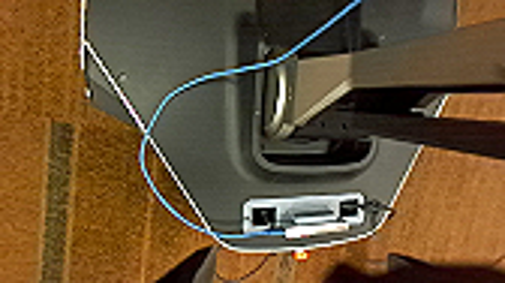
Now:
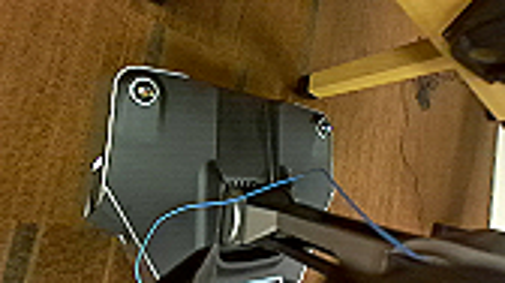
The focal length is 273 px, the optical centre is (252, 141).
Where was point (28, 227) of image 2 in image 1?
[63, 127]
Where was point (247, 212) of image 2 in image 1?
[298, 69]
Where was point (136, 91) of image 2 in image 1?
out of view
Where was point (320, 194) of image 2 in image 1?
hidden
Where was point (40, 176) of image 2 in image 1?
[64, 69]
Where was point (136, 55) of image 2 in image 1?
out of view
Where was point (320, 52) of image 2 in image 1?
out of view
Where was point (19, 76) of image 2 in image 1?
out of view
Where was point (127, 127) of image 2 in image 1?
out of view
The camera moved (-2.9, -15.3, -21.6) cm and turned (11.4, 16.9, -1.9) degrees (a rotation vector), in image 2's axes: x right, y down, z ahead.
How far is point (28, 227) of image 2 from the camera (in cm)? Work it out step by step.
In image 1: (63, 127)
Lens distortion: small
Without the rotation = (63, 127) rotated by (-11.4, -16.9, 1.9) degrees = (-95, 176)
Parallax in x = -95 − 28 = -123 px
Pixels from centre = -95 − 252 = -347 px
Depth = (focal length × move right − pixels from centre × move ahead) ÷ parallax = (273 × (-2.9) − (-347) × (-21.6)) ÷ (-123) = (-791.7 − 7495.2) ÷ (-123) = -8286.9 ÷ (-123) = 67.4 cm
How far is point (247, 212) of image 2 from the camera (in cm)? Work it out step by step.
In image 1: (298, 69)
Lens distortion: small
Without the rotation = (298, 69) rotated by (-11.4, -16.9, 1.9) degrees = (218, 126)
Parallax in y = 126 − 212 = -86 px
Pixels from centre = 126 − 141 = -15 px
Depth = (focal length × move down − pixels from centre × move ahead) ÷ parallax = (273 × (-15.3) − (-15) × (-21.6)) ÷ (-86) = (-4176.9 − 324) ÷ (-86) = -4500.9 ÷ (-86) = 52.3 cm
